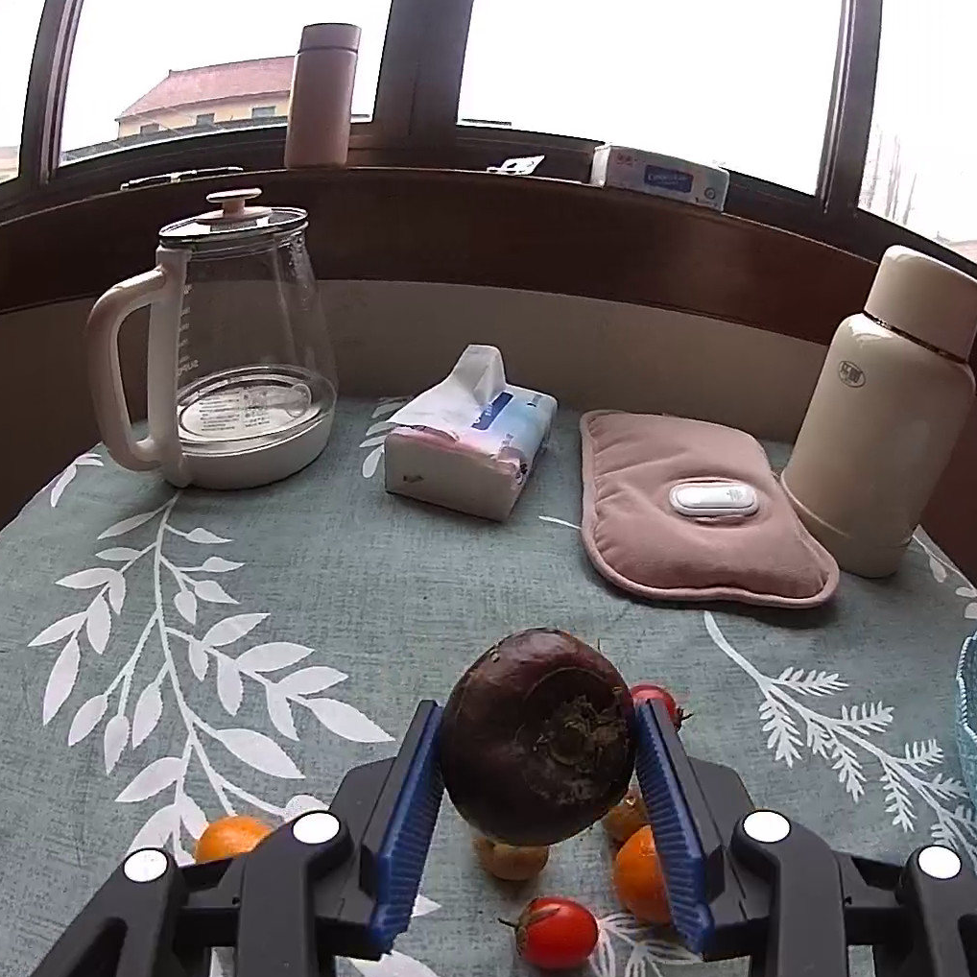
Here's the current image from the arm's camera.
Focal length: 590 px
Question: Is the list [the cream thermos, the tissue pack] already sorted by image x from smallest to largest, with x growing rightward?
Answer: No.

Question: If someone wrote a plus sign in front of their answer for the length of the tissue pack minus the length of the dark purple round fruit seen at <538, 750>, did they err?
Answer: No.

Question: If a robot told to pick up whichever of the cream thermos or the dark purple round fruit seen at <538, 750> is on the left grabbed the wrong one, which did it grab?
Answer: The cream thermos.

Question: With equal real widths, which would appear wider in the image: the dark purple round fruit seen at <538, 750> or the cream thermos?
Answer: The dark purple round fruit.

